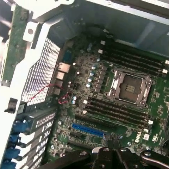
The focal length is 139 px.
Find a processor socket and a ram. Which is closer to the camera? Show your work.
Processor socket: pixel (129, 88), depth ≈ 31.5 cm
Ram: pixel (14, 42), depth ≈ 26.8 cm
Depths: 26.8 < 31.5
Answer: ram
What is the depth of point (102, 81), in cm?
31.6
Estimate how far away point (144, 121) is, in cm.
31.2
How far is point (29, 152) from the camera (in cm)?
22.9
